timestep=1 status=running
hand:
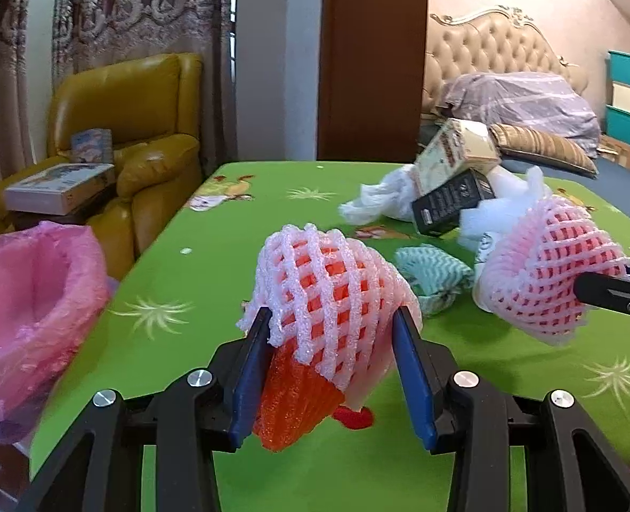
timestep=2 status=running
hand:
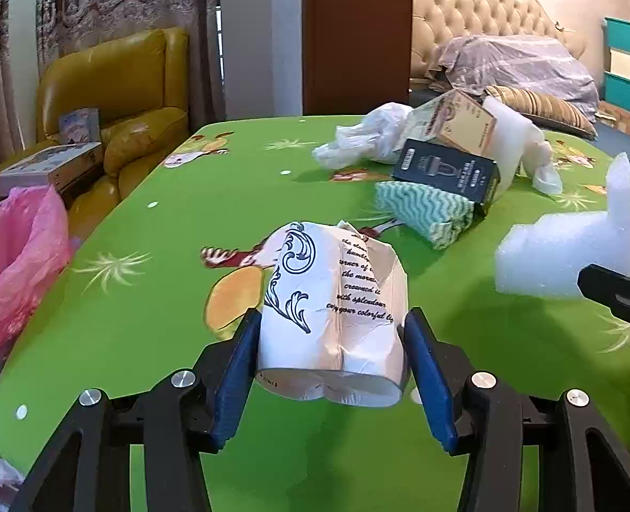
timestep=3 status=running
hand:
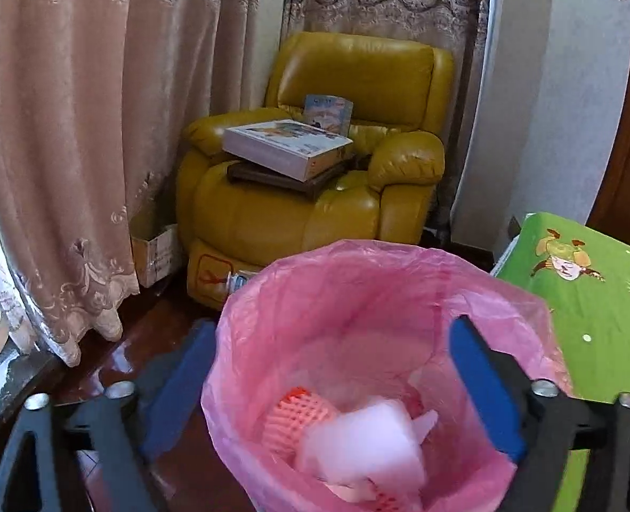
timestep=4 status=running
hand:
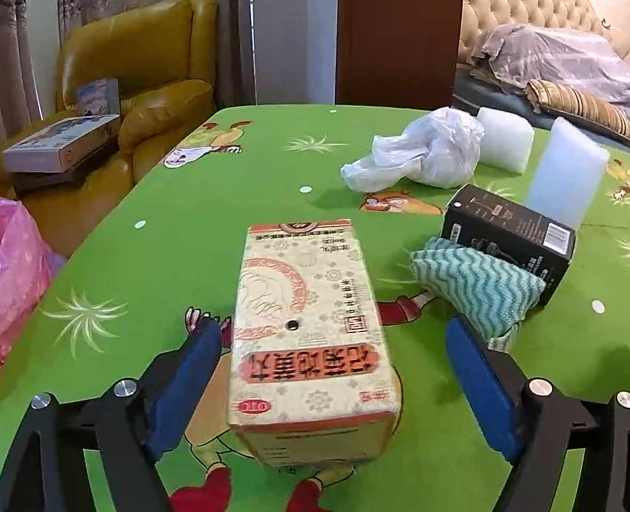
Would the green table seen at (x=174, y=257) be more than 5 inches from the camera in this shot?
yep

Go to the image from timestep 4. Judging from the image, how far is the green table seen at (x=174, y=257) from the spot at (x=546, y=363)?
about 9.6 inches

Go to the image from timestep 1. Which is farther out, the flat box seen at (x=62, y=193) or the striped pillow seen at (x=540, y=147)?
the striped pillow

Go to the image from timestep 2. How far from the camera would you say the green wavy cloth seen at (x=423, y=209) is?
about 8.6 inches

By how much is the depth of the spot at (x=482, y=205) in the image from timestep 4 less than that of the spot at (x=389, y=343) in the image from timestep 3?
5.7 inches

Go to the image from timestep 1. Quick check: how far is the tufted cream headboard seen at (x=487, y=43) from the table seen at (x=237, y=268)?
about 92.7 inches

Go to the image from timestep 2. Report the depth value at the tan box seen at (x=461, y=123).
about 9.3 inches

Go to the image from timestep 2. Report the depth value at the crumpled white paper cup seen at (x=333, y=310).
about 3.9 inches

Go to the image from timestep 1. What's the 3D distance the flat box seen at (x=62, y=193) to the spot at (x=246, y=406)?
about 40.4 inches

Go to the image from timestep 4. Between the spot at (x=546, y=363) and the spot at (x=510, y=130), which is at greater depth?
the spot at (x=510, y=130)

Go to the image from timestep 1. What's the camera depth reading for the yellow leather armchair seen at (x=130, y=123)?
about 48.6 inches

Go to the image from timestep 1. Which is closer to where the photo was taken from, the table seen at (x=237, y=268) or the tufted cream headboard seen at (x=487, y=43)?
the table

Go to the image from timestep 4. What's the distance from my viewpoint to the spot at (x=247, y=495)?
about 4.2 inches

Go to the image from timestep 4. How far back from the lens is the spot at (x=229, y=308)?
about 7.2 inches

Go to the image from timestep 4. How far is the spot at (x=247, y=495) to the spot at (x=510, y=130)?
about 14.5 inches

